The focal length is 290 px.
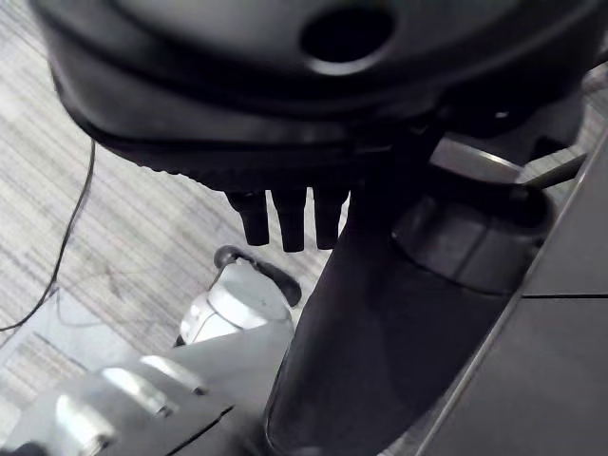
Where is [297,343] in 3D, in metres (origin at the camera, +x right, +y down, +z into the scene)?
(-0.006, 0.030, 0.084)

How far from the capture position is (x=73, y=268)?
549 mm

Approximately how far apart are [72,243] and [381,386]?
26.98 inches

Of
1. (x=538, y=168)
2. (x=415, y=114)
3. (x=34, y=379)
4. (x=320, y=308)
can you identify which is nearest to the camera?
(x=415, y=114)

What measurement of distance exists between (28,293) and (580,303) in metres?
0.850

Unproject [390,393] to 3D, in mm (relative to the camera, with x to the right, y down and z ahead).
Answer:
(19, 39, 73)

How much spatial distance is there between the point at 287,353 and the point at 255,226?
8.1cm

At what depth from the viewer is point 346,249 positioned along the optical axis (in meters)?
0.070

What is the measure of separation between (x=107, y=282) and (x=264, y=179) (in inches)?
24.58

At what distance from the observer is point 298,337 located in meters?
0.084

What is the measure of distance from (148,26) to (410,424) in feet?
0.353

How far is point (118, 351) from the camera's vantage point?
0.548m

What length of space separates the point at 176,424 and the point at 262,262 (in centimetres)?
47.5

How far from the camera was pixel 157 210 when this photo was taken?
0.583 m

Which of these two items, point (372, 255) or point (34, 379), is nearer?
point (372, 255)

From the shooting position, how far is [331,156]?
6.8cm

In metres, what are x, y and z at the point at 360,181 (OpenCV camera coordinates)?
(0.011, -0.015, 0.073)

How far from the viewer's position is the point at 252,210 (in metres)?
0.142

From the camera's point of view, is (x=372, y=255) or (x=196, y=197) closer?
(x=372, y=255)

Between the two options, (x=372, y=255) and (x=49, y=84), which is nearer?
(x=372, y=255)

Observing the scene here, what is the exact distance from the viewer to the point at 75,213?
55.7cm

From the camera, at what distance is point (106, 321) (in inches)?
21.70

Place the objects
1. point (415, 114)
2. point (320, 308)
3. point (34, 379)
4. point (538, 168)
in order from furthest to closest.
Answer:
1. point (538, 168)
2. point (34, 379)
3. point (320, 308)
4. point (415, 114)
